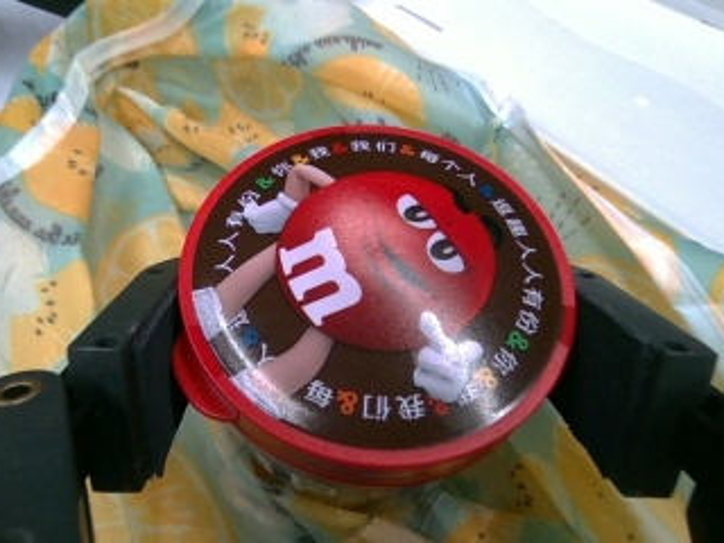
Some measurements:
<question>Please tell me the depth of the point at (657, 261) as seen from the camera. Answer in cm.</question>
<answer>Maybe 11.6 centimeters.</answer>
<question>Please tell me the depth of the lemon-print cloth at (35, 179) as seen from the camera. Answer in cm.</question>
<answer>Maybe 12.0 centimeters.</answer>
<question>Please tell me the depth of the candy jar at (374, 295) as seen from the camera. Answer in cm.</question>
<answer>Maybe 7.9 centimeters.</answer>
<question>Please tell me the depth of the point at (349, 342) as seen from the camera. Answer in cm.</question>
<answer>Maybe 7.5 centimeters.</answer>
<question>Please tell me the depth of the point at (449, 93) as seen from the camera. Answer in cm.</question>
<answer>Maybe 14.2 centimeters.</answer>
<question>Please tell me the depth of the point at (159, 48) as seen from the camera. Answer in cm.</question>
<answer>Maybe 17.2 centimeters.</answer>
